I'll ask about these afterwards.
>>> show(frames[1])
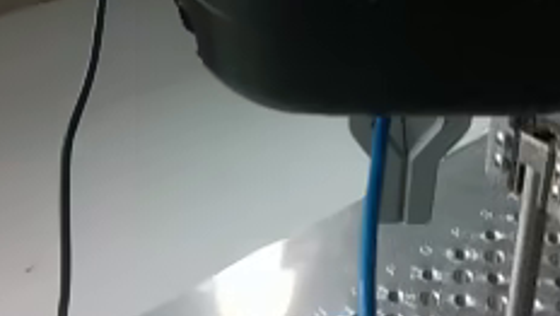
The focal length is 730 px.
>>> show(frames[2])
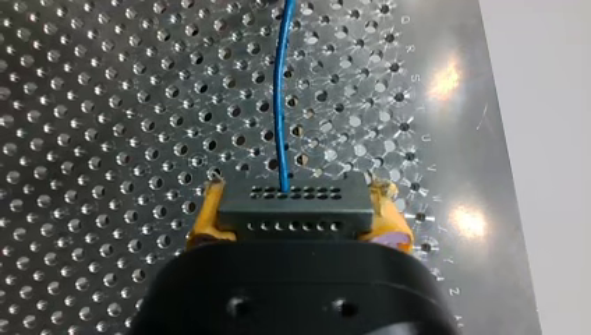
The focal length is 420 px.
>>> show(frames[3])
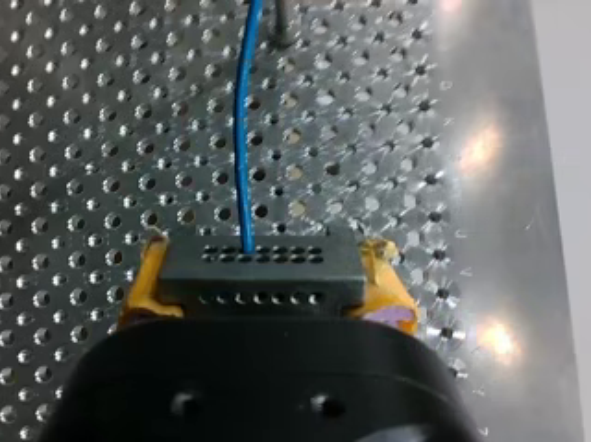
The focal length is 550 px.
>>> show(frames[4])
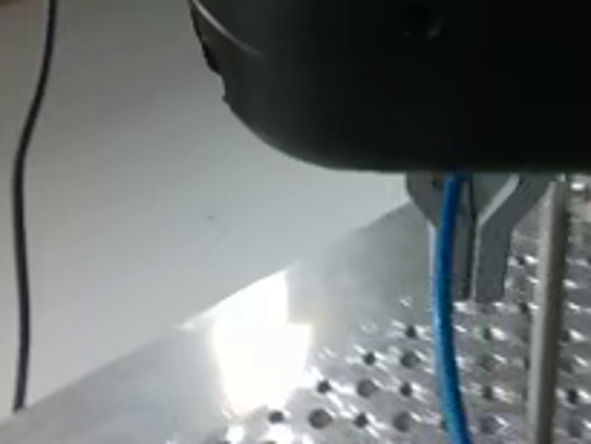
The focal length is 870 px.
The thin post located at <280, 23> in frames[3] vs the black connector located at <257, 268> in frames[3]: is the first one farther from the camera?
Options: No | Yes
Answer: Yes
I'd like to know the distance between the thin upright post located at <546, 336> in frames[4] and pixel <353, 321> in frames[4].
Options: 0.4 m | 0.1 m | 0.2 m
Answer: 0.1 m
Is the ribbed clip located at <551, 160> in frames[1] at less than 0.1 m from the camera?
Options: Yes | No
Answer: No
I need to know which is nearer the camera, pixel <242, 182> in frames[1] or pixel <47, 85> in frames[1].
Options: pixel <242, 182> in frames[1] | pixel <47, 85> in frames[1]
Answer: pixel <242, 182> in frames[1]
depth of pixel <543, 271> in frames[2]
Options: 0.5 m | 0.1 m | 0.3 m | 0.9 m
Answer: 0.3 m
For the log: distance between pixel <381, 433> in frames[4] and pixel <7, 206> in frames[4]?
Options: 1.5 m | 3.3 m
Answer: 1.5 m
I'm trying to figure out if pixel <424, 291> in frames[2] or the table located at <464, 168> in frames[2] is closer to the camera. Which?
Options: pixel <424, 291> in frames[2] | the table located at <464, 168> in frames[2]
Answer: pixel <424, 291> in frames[2]
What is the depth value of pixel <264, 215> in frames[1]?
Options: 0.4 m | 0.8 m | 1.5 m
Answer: 1.5 m
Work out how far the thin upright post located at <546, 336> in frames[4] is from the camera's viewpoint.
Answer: 0.2 m
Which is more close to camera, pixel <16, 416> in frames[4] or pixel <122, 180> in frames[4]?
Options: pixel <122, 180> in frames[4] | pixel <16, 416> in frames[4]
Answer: pixel <16, 416> in frames[4]
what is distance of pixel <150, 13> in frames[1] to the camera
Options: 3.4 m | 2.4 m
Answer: 2.4 m
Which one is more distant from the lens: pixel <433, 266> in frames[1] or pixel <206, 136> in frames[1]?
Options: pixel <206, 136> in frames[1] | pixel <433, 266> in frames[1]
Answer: pixel <206, 136> in frames[1]
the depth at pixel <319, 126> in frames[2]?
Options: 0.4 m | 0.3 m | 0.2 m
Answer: 0.3 m
